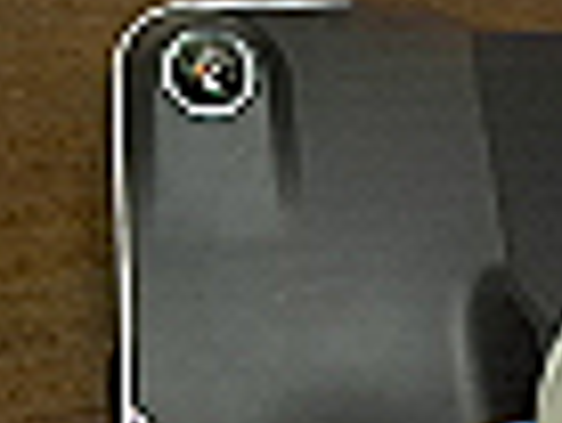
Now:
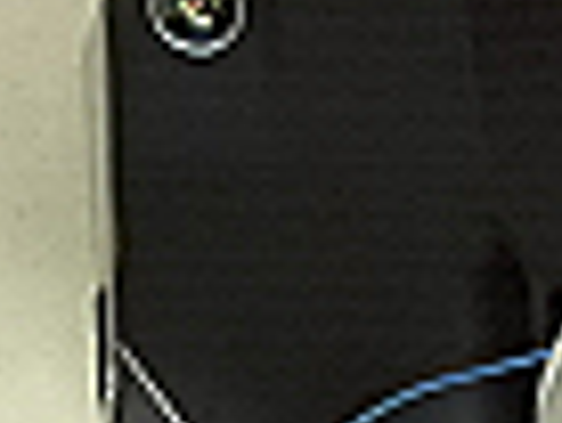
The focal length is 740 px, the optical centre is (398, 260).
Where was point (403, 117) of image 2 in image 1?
[410, 174]
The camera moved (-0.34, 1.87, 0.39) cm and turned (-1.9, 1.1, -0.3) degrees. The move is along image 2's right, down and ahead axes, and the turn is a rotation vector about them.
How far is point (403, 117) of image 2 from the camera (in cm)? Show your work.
In image 1: (410, 174)
Lens distortion: small
With the camera's turn undone = (410, 174) rotated by (1.9, -1.1, 0.3) degrees = (396, 149)
Parallax in y = 149 - 117 = 32 px
Pixels from centre = 149 - 260 = -111 px
Depth = (focal length × move down - pixels from centre × move ahead) / parallax = (740 × 1.87 - (-111) × 0.39) / 32 = (1383.8 - (-43.29)) / 32 = 1427.09 / 32 = 44.6 cm
